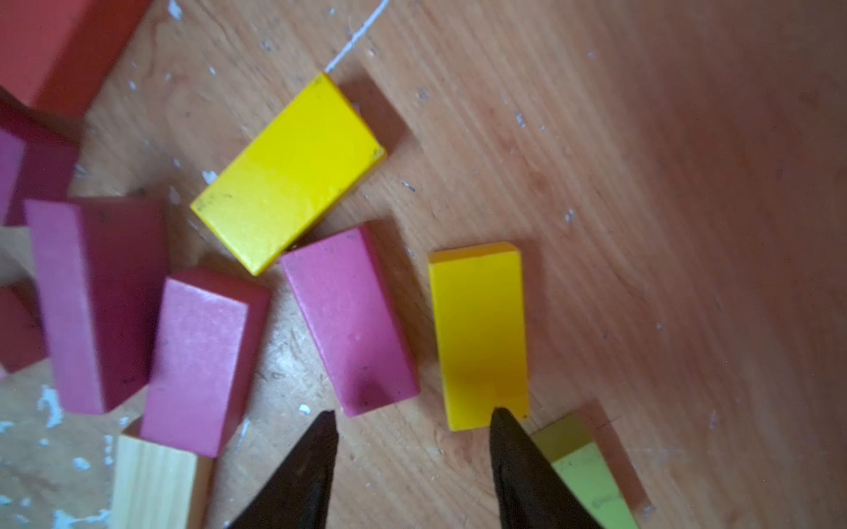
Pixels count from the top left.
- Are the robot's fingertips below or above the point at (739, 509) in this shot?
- In the shot, the robot's fingertips are above the point at (739, 509).
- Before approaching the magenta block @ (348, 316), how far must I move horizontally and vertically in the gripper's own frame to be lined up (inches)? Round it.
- Move 1 in to the left and 1 in up.
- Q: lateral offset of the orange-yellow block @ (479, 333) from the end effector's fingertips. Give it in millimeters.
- That's 22 mm to the right.
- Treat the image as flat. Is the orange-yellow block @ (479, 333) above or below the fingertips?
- The orange-yellow block @ (479, 333) appears above the fingertips in the image.
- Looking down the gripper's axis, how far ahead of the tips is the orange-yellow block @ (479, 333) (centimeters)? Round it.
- It's 2 cm.
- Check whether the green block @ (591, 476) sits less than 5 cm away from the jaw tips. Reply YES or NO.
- NO
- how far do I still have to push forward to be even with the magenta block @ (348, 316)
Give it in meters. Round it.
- Roughly 0.02 m ahead of the tips.
